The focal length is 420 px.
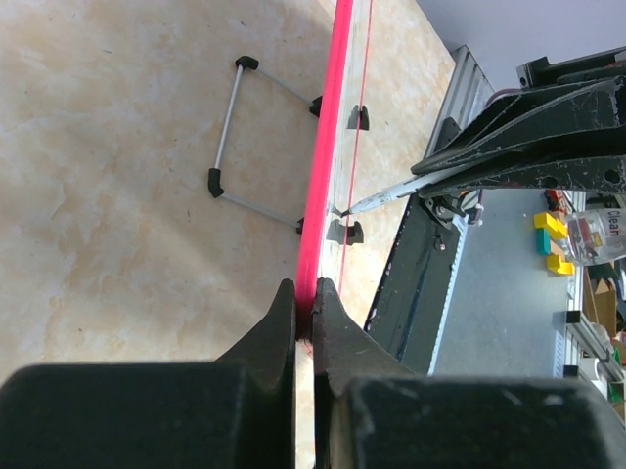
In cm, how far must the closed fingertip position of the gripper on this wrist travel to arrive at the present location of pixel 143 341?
21.2

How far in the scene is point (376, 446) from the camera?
0.030m

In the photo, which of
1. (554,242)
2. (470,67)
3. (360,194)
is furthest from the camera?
(554,242)

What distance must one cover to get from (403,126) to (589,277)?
73.9 centimetres

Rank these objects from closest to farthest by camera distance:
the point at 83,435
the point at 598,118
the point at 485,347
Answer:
the point at 83,435, the point at 598,118, the point at 485,347

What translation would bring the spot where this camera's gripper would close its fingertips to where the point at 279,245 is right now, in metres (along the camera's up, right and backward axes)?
(0.008, -0.032, -0.265)

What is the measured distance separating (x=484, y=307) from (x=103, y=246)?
0.557m

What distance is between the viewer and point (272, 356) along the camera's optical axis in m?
0.081

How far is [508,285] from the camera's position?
72.3 centimetres

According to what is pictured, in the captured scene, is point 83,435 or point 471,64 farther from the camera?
point 471,64

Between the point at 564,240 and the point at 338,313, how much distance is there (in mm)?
950

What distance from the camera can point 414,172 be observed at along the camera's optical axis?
0.280 m

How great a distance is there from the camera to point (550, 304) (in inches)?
32.85

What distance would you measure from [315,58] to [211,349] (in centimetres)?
35.7

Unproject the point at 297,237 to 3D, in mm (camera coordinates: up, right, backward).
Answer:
(-4, -16, -433)

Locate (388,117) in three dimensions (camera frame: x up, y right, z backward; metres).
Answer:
(0.162, 0.105, -0.589)

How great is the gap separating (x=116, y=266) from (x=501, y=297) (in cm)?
60.6

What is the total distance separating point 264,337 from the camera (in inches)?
3.61

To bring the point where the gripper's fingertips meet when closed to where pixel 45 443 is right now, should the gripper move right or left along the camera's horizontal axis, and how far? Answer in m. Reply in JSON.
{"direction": "left", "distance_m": 0.018}

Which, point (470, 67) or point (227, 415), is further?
point (470, 67)

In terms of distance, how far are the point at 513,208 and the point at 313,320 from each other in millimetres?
800

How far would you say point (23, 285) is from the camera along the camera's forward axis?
26.8 cm

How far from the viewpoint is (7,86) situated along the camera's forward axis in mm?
284

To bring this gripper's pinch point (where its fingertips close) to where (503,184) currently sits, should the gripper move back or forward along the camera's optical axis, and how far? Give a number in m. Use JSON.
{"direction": "forward", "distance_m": 0.103}

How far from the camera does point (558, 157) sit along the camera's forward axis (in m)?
0.236

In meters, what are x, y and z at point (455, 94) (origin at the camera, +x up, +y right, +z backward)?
(0.246, 0.249, -0.740)

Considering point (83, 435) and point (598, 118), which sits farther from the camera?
point (598, 118)
